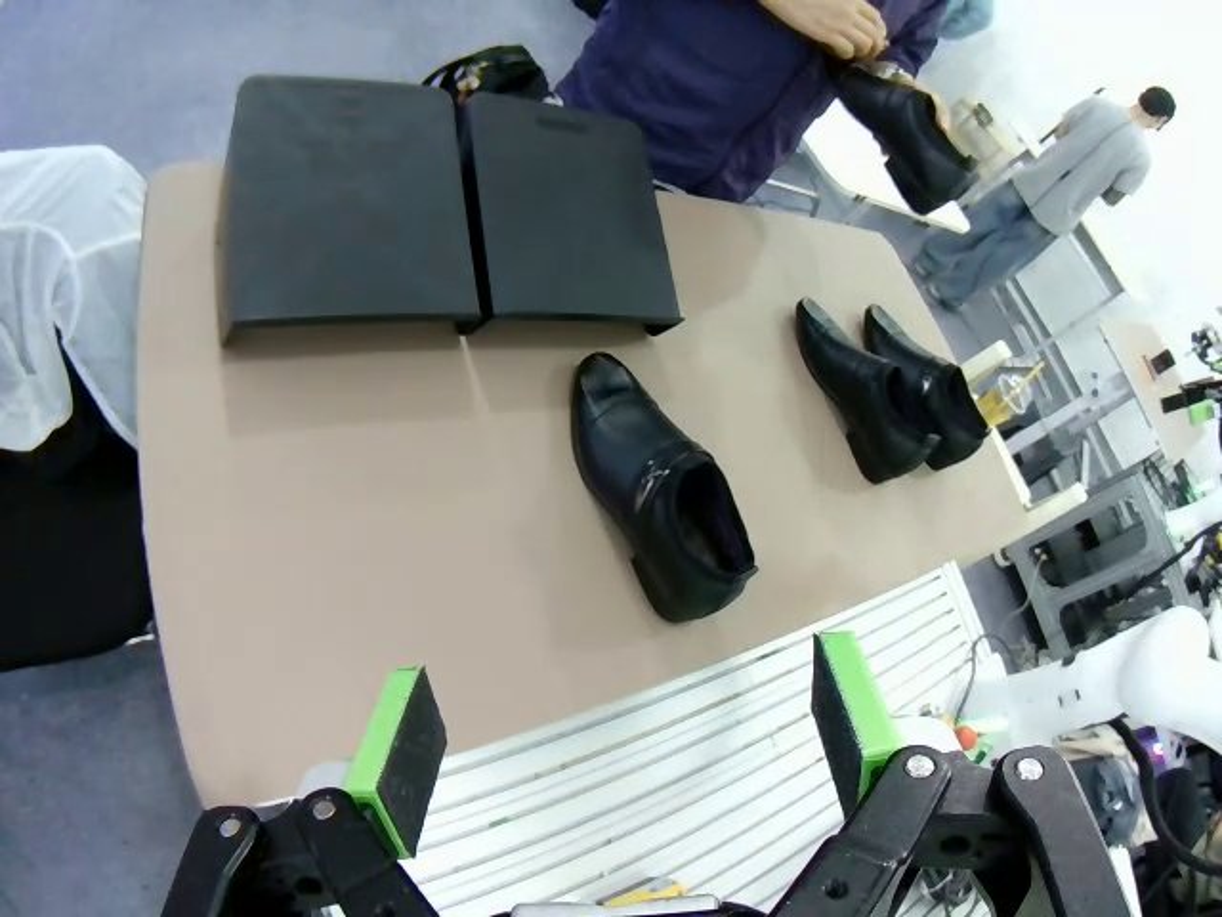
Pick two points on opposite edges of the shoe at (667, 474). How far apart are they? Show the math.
True size ≈ 10.4 cm
Edge pixels: (605, 509), (707, 453)
Size in pixels = sqrt((707 - 605)^2 + (509 - 453)^2) = 116 px
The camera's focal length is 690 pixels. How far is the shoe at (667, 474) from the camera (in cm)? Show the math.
Depth = focal length * true size / size in pixels = 690 * 10.4 / 116 = 61.9 cm
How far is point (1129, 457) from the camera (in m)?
3.147
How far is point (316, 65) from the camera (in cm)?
190.7
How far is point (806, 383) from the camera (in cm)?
86.9
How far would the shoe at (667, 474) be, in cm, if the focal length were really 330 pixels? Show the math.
Depth = focal length * true size / size in pixels = 330 * 10.4 / 116 = 29.6 cm
